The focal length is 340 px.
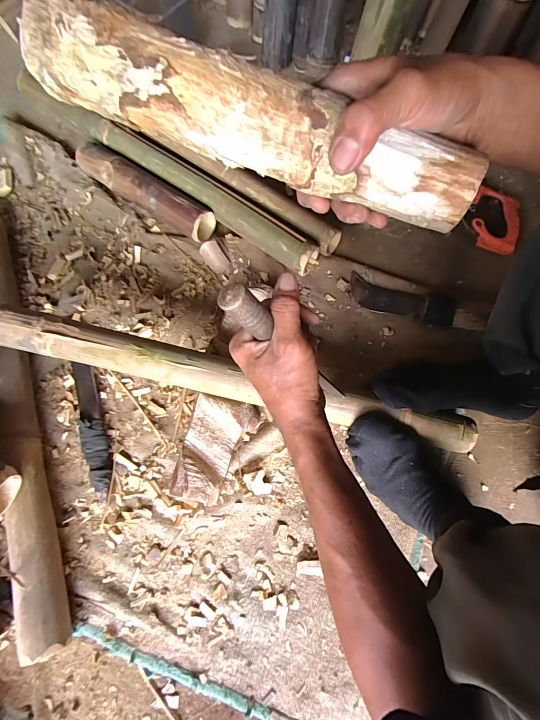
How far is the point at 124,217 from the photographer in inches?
25.00

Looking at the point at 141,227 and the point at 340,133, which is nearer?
the point at 340,133

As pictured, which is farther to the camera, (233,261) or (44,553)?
(233,261)

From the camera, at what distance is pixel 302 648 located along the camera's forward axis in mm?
435

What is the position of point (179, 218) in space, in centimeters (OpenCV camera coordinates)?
(-14.6, -23.1, 58.5)

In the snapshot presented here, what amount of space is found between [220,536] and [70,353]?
1.046ft

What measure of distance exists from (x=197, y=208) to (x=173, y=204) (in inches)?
1.57

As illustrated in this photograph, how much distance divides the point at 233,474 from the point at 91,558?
219 millimetres

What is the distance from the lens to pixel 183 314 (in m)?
0.59

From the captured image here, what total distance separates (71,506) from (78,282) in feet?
1.17

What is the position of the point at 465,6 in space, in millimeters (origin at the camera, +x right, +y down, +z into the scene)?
(380, -682, 661)

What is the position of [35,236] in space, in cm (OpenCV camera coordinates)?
(-40.5, -21.3, 63.5)

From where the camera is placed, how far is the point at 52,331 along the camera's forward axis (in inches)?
17.94

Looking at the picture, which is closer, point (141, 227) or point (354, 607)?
point (354, 607)

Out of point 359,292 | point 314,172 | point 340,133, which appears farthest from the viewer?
point 359,292

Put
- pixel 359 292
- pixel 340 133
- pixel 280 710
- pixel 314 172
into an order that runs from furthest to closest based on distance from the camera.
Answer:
pixel 359 292
pixel 280 710
pixel 314 172
pixel 340 133

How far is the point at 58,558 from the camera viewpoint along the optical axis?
463 millimetres

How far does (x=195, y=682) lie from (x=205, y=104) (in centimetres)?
60.7

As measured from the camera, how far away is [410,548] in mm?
464

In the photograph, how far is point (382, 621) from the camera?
221 millimetres

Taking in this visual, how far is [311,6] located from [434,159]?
679 millimetres

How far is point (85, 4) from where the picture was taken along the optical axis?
221 mm

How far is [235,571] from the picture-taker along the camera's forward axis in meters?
0.47
